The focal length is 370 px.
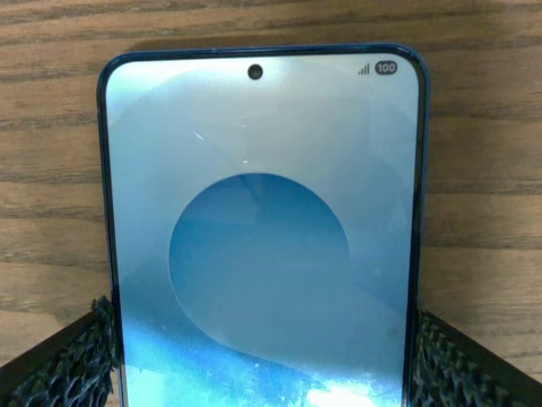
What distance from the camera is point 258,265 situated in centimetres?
8.9

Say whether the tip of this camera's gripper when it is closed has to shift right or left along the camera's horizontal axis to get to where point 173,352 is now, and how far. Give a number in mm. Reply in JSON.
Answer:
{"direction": "left", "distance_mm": 22}

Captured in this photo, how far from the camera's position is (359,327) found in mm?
90

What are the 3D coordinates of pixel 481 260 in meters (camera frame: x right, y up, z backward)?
(0.053, -0.014, -0.093)

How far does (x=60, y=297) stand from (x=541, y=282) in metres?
0.127

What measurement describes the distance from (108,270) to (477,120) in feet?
0.321

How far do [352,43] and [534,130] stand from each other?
0.048 meters

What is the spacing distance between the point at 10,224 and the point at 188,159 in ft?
0.183

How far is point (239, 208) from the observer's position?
0.286 ft

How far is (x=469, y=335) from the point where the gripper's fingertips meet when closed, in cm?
5.5

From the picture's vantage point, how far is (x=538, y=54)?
0.085 m

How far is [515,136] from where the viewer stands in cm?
8.8

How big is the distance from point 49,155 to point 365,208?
0.082 meters

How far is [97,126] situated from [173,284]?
0.045 meters

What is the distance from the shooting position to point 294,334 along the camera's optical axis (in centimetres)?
9.1

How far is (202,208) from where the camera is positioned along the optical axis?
0.087 metres

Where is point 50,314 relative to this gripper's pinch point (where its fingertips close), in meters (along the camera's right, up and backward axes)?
(-0.059, 0.002, -0.007)

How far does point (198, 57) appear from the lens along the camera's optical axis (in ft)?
0.278

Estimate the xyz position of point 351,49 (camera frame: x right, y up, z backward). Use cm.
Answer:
(1.8, 3.5, -8.3)

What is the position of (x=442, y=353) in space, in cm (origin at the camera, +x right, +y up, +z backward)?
(3.6, -3.2, -7.9)

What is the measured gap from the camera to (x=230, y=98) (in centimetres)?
8.4
